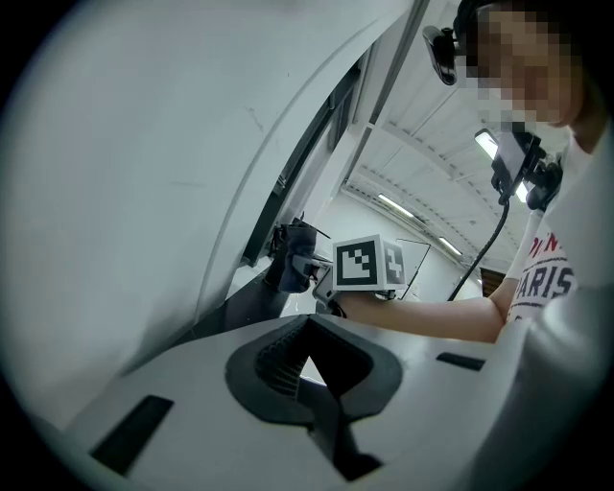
Say how far the spot at pixel (x=182, y=210) is from the cloth at (x=295, y=258). Give it in centimetres.
Answer:
Approx. 21.8cm.
Which one is deeper in the image, the cloth at (x=295, y=258) or the spot at pixel (x=402, y=216)?
Answer:
The spot at pixel (x=402, y=216).
What's the depth of the spot at pixel (x=428, y=159) in this frame in centimetres?
Answer:
Approx. 168.7cm.
In this image, which is closer: the spot at pixel (x=257, y=187) or the spot at pixel (x=264, y=335)?
Answer:
The spot at pixel (x=264, y=335).
From the camera's viewpoint, is the spot at pixel (x=182, y=210) closer in than the spot at pixel (x=337, y=171)? Return a boolean.
Answer:
True
What's the camera's distance to the spot at pixel (x=328, y=229) in centimetres?
Answer:
Approx. 470.6cm.
